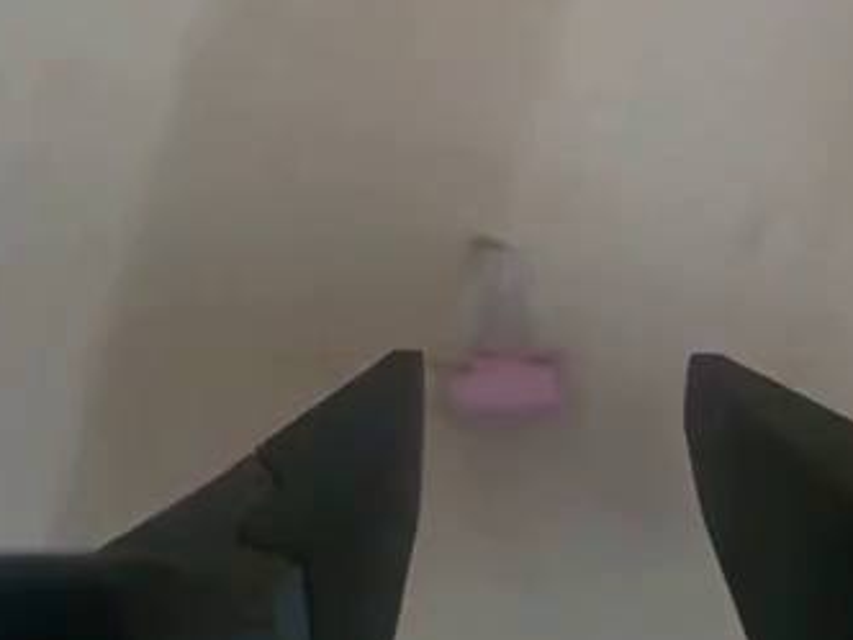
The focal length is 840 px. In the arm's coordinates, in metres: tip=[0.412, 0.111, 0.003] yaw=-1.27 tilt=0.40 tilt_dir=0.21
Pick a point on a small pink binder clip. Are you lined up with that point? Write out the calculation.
Small pink binder clip: at (504, 389)
Where the gripper would land: (550, 411)
Offset right in the picture ~ -0.006 m
Offset up in the picture ~ 0.003 m
Picture right, in the arm's axes = (cos(yaw), sin(yaw)) = (cos(-1.27), sin(-1.27)) = (0.296, -0.955)
Picture up, in the arm's axes = (-sin(yaw), cos(yaw)) = (0.955, 0.296)
Move = offset right * picture right + offset up * picture up = -0.006 * (0.296, -0.955) + 0.003 * (0.955, 0.296) = (0.001, 0.007) m
Target = tip + move = (0.412, 0.111) + (0.001, 0.007) = (0.413, 0.118) m
Length of the move = sqrt(0.001**2 + 0.007**2) = 0.007 m
Lined up (within 0.02 m)? 0.007 < 0.02, so yes
